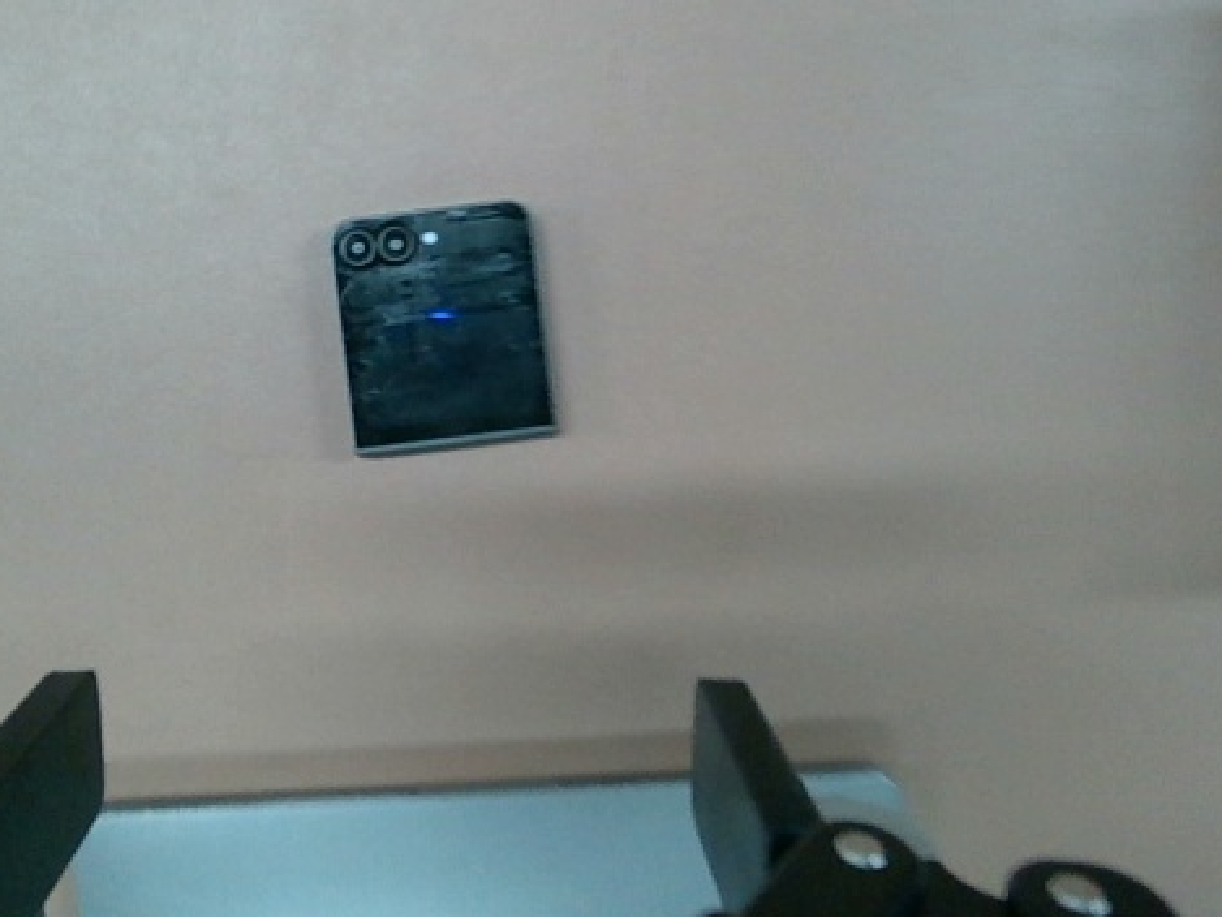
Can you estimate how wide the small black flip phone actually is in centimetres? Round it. 7
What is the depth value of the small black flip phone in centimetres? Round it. 36
